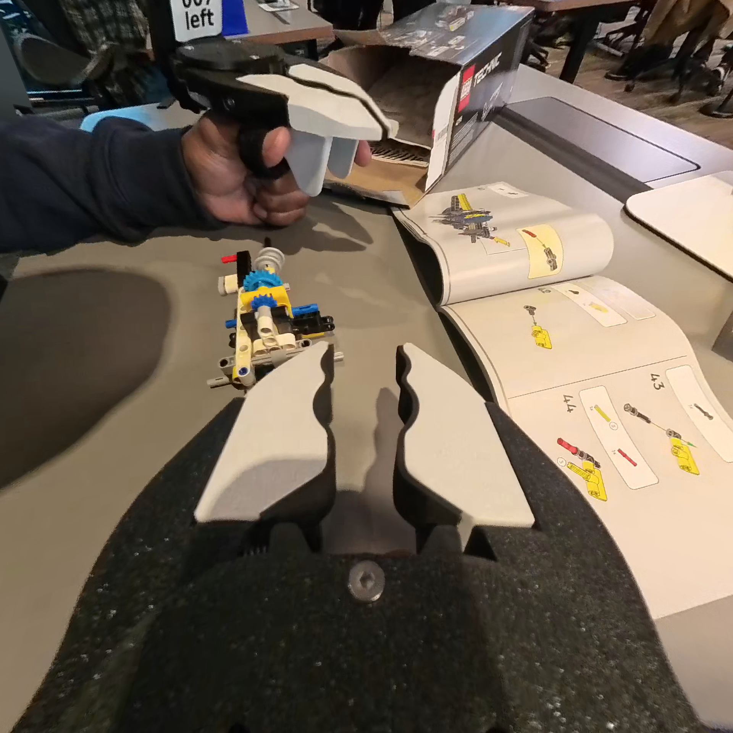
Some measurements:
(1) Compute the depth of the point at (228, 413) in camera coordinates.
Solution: The point at (228, 413) sits about 0.087 meters away.
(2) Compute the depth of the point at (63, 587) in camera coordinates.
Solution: The point at (63, 587) sits about 0.143 meters away.
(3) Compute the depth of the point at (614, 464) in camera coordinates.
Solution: The point at (614, 464) sits about 0.161 meters away.
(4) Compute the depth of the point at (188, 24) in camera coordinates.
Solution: The point at (188, 24) sits about 0.203 meters away.
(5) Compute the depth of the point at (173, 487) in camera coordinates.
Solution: The point at (173, 487) sits about 0.067 meters away.
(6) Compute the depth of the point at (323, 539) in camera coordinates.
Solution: The point at (323, 539) sits about 0.150 meters away.
